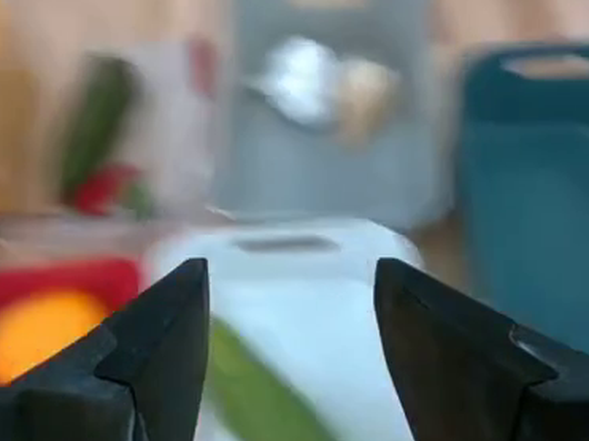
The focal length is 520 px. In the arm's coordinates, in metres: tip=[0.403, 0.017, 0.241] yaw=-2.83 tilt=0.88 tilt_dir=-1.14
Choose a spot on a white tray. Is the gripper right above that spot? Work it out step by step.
White tray: at (288, 262)
Where the gripper would land: (318, 415)
Offset right in the picture ~ -0.012 m
Offset up in the picture ~ 0.084 m
Picture right, in the arm's axes = (cos(yaw), sin(yaw)) = (cos(-2.83), sin(-2.83)) = (-0.952, -0.307)
Picture up, in the arm's axes = (-sin(yaw), cos(yaw)) = (0.307, -0.952)
Move = offset right * picture right + offset up * picture up = -0.012 * (-0.952, -0.307) + 0.084 * (0.307, -0.952) = (0.037, -0.076) m
New position = tip + move = (0.403, 0.017) + (0.037, -0.076) = (0.440, -0.059) m
Length of the move = sqrt(0.037**2 + (-0.076)**2) = 0.085 m
Lined up (within 0.02 m)? 0.085 >= 0.02, so no
